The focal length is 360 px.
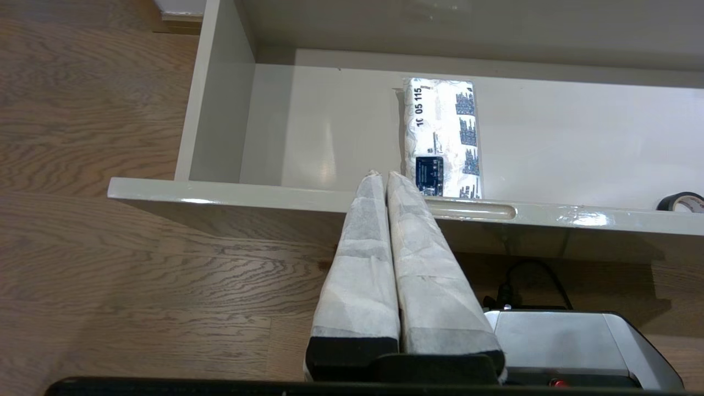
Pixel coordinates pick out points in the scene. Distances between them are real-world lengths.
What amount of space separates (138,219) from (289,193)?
2.558 feet

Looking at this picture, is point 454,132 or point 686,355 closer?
point 454,132

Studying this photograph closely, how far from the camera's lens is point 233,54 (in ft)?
1.508

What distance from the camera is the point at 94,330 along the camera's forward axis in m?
0.840

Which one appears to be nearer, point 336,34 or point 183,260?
point 336,34

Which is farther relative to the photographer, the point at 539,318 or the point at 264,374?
the point at 264,374

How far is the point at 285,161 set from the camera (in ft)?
1.712

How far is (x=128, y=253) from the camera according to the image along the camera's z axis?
2.888ft

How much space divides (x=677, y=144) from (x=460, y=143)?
342mm

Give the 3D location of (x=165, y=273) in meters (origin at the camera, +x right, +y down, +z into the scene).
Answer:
(-0.460, 0.172, 0.868)

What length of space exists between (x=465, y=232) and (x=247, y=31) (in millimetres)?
412

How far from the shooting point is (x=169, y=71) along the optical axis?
3.311 feet

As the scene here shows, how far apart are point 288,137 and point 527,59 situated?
1.287 feet

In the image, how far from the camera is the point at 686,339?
842 millimetres

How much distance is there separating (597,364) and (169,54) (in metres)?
1.244

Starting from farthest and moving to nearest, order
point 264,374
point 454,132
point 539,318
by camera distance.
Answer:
1. point 264,374
2. point 539,318
3. point 454,132

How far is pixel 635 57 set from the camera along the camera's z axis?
53.6 cm

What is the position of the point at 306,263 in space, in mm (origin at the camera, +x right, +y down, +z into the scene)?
(-116, 147, 874)

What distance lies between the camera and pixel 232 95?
18.45 inches

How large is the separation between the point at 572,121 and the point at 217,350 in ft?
2.784

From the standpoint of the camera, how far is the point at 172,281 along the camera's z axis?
2.831ft

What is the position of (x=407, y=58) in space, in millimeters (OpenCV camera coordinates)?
(84, -229, 567)

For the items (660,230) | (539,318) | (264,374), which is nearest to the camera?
(660,230)
